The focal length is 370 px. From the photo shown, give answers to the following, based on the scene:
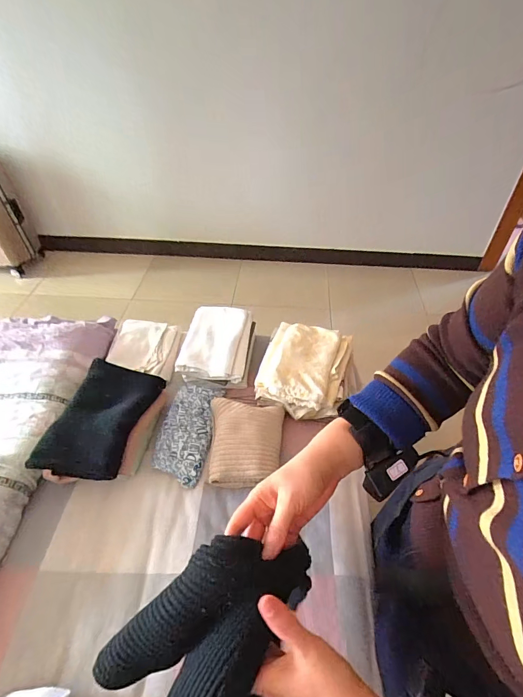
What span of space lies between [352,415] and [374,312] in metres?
1.820

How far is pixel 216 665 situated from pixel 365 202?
1.866 meters

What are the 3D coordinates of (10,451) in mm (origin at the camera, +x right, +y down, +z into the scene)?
(-546, 233, 878)

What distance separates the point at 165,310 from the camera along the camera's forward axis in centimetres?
218.0

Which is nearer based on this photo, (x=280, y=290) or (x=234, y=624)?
(x=234, y=624)

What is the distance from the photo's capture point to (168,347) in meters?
1.189

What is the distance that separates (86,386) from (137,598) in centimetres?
47.8

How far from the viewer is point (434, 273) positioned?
2.270m

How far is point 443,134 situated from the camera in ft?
4.692

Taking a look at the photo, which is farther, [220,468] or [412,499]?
[220,468]

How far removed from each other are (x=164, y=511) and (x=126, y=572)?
0.132 m

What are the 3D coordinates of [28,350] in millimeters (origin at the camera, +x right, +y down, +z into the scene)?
(-617, 10, 1081)

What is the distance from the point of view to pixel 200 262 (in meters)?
2.301

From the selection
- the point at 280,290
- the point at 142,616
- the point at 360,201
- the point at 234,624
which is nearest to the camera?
the point at 234,624

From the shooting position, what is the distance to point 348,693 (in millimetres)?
278

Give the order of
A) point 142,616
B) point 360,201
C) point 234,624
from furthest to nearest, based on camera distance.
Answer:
point 360,201
point 142,616
point 234,624

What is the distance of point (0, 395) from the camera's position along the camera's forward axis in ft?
3.250

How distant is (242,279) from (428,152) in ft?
3.643

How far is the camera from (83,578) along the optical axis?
30.36 inches

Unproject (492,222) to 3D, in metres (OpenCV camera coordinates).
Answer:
(1.368, -0.740, 2.073)

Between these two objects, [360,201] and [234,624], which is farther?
[360,201]

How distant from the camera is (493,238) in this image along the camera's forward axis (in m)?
2.117

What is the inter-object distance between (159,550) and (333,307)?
160.7cm
